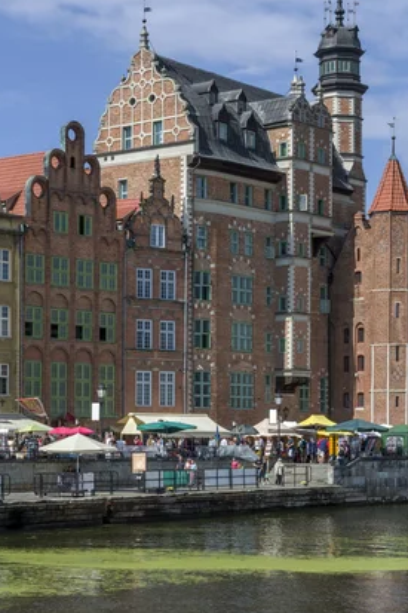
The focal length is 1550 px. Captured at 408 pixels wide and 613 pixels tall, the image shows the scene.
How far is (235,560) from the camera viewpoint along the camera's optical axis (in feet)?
174

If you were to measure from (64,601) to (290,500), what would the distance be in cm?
3450

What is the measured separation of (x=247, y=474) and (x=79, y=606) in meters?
34.3

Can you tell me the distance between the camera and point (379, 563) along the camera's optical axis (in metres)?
53.7

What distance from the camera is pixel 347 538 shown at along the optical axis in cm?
6287

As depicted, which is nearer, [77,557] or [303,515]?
[77,557]

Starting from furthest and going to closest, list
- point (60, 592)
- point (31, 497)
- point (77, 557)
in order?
point (31, 497) > point (77, 557) > point (60, 592)

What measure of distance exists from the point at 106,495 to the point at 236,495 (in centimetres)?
690

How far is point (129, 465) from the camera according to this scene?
76.1m

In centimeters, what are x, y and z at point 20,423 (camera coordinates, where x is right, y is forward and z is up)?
(-918, 7712, -585)

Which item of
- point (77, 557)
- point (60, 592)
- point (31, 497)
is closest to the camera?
point (60, 592)

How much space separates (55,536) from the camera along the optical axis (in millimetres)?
59395

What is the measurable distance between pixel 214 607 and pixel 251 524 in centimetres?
2507

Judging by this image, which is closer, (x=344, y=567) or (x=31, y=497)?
(x=344, y=567)

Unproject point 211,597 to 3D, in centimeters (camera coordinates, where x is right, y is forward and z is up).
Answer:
(21, 4426, -832)

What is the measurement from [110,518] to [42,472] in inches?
225

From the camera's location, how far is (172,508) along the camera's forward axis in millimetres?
68347

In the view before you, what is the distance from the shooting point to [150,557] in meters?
53.2

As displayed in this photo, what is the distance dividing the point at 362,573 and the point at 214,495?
20.5 m

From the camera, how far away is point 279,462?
79.3m

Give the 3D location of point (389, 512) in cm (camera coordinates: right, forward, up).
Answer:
(953, 7952, -1060)

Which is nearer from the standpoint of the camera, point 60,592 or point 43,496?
point 60,592

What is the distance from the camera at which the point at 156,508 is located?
67407 millimetres
